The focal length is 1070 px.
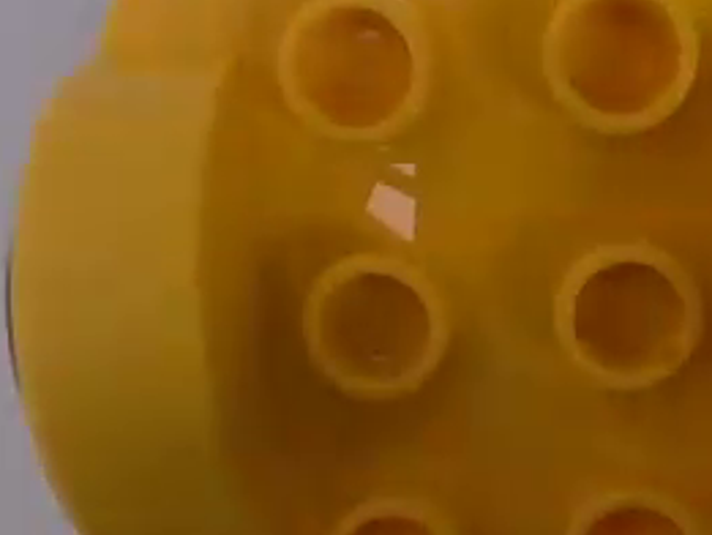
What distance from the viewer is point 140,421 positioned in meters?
0.064

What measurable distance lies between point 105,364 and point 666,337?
0.110ft

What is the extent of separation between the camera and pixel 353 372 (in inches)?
2.66

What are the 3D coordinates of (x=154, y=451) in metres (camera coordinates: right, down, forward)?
(-0.012, 0.011, 0.065)

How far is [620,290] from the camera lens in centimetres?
6.5

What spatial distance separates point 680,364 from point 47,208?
0.039 metres

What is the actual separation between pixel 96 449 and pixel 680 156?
0.040m

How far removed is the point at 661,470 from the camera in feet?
0.221

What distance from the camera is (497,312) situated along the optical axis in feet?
0.224

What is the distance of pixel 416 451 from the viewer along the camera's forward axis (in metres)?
0.070

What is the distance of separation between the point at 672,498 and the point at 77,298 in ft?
0.126

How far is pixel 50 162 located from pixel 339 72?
0.72 inches

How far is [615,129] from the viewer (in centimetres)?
6.5

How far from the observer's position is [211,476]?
0.214 feet

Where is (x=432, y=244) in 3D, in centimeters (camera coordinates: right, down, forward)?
(0.5, -0.1, 6.9)

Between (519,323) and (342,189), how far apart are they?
0.014m

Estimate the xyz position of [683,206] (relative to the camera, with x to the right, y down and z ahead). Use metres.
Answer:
(0.021, -0.004, 0.066)

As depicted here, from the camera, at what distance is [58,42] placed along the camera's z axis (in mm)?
118
